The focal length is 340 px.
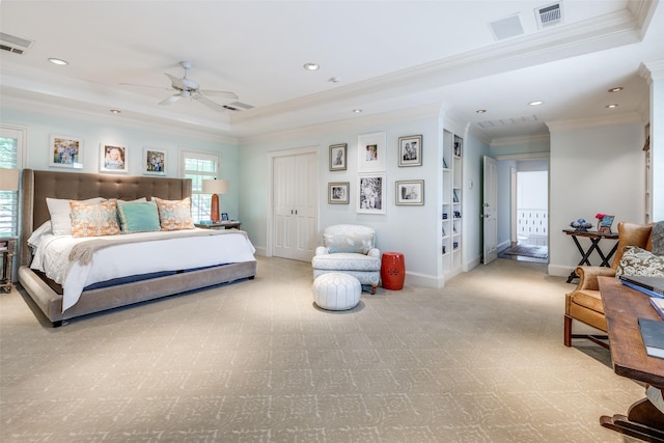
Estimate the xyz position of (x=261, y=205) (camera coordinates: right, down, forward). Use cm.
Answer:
(-144, -32, 696)

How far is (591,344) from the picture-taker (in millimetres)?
2828

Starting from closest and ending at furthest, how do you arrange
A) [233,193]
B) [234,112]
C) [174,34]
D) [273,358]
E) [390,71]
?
1. [273,358]
2. [174,34]
3. [390,71]
4. [234,112]
5. [233,193]

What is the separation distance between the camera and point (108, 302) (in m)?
3.43

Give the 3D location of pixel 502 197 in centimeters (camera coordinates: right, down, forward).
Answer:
(431, -60, 855)

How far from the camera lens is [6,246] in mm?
4102

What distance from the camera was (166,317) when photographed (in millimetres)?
3385

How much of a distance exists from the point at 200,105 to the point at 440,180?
387cm

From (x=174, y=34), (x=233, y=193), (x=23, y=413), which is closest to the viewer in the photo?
(x=23, y=413)

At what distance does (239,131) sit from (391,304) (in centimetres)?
447

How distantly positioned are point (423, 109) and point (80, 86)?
15.0 feet

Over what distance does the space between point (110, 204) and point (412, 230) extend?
4.28 meters

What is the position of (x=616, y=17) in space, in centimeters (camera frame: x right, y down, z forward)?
(231, -166, 275)

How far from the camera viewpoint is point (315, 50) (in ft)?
11.2

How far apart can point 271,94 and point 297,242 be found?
2.76 m

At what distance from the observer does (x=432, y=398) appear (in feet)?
6.73

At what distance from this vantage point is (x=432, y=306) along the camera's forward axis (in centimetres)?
384

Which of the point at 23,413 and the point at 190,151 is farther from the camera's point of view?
the point at 190,151

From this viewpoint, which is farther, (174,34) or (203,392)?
(174,34)

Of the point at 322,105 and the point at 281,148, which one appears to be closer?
the point at 322,105

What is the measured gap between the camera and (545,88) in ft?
12.7

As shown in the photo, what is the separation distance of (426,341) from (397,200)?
2478 millimetres

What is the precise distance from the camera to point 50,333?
2.96 m
